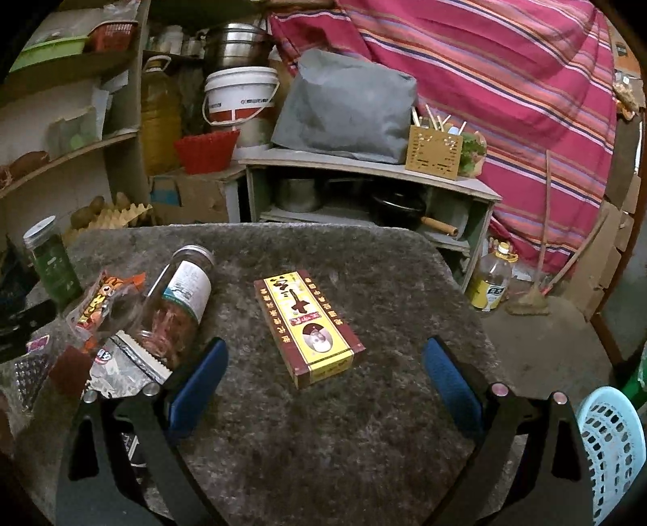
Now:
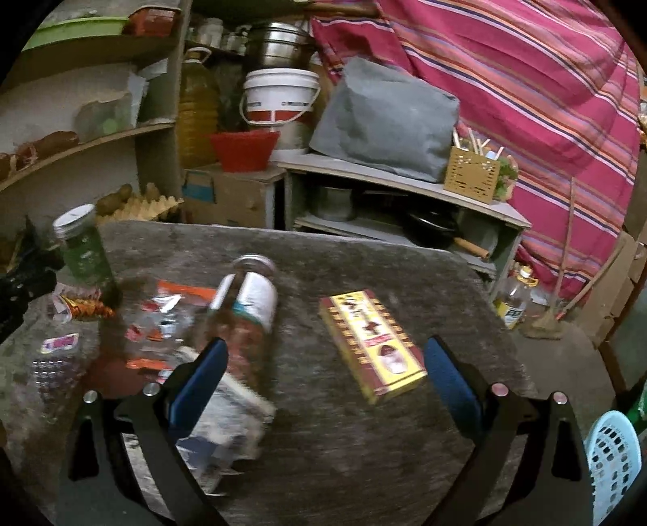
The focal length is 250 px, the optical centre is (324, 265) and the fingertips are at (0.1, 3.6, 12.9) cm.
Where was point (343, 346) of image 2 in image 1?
[271, 327]
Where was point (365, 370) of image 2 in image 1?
[287, 349]
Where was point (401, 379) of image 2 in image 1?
[326, 358]
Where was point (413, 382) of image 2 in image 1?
[340, 361]
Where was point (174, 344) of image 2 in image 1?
[115, 330]
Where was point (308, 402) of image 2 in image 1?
[234, 383]
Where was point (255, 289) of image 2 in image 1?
[185, 275]
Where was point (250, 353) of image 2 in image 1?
[174, 334]
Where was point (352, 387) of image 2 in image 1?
[278, 368]
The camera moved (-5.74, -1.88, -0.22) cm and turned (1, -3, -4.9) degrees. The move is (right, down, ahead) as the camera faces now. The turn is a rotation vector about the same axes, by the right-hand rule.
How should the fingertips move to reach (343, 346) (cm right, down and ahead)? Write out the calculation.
In image 1: (271, 327)
Lens distortion: small
Without the rotation = (271, 327) rotated by (-1, 3, 4.9) degrees = (279, 327)
Shift in x = 279 - 343 = -64 px
Pixels from centre = 279 - 324 = -45 px
Depth = (focal length * move right - pixels from centre * move ahead) / shift = (250 * (-5.74) - (-45) * (-0.22)) / (-64) = (-1435 - 9.9) / (-64) = -1444.9 / (-64) = 22.6 cm
Right of the camera: about 1.7 cm
Down from the camera: about 7.7 cm
From the fingertips = (right, down, depth) - fingertips = (1.7, 7.7, 22.6) - (0.1, 3.6, 12.9) = (1.6, 4.1, 9.7) cm
Between the fingers? no
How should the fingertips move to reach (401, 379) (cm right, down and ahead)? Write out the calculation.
In image 1: (326, 358)
Lens distortion: too large to triangulate
Estimated depth: about 17.8 cm
Right of the camera: about 6.2 cm
Down from the camera: about 9.1 cm
From the fingertips = (right, down, depth) - fingertips = (6.2, 9.1, 17.8) - (0.1, 3.6, 12.9) = (6.1, 5.5, 4.9) cm
Between the fingers? no
